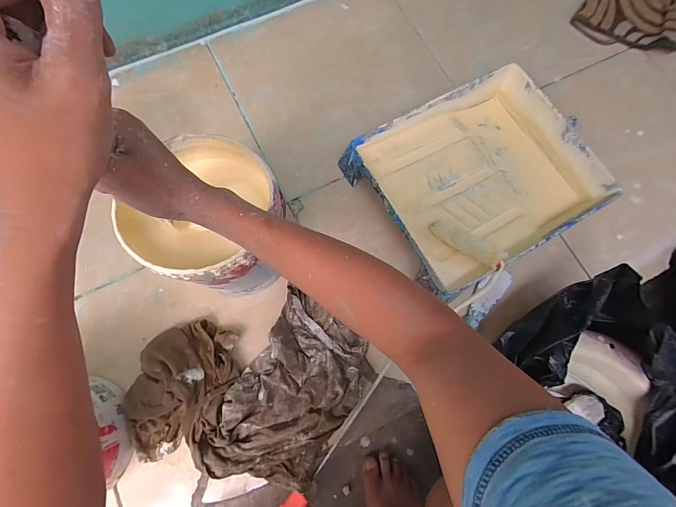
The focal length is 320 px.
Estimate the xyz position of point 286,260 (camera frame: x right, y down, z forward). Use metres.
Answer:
(-0.042, 0.006, 0.261)

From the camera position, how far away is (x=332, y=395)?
465mm

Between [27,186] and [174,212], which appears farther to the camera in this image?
[174,212]

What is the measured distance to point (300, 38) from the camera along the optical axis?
65.5cm

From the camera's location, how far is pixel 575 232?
583 mm

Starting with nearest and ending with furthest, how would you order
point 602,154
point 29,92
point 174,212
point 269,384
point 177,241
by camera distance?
point 29,92, point 174,212, point 177,241, point 269,384, point 602,154

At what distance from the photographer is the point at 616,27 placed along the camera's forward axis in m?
0.654

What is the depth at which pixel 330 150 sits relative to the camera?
0.600 meters

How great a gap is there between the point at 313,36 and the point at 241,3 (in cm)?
15.5

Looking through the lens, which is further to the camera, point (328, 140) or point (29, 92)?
point (328, 140)

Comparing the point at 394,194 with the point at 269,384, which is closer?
the point at 269,384

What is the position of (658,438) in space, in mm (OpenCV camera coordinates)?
(443, 255, 442)

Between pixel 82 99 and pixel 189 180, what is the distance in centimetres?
11.8

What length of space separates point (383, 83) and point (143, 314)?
60.8 cm

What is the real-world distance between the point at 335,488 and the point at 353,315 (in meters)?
0.405

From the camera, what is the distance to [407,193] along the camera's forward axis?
0.528 meters

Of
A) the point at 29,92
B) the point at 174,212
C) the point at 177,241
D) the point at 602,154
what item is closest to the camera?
the point at 29,92

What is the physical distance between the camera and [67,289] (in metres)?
0.173

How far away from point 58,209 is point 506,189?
578mm

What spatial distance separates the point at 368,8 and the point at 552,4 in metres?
0.389

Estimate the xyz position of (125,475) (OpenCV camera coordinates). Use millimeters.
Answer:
(-304, 318, 457)

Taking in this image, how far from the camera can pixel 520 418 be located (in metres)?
0.184

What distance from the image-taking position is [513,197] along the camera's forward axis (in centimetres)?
53.7
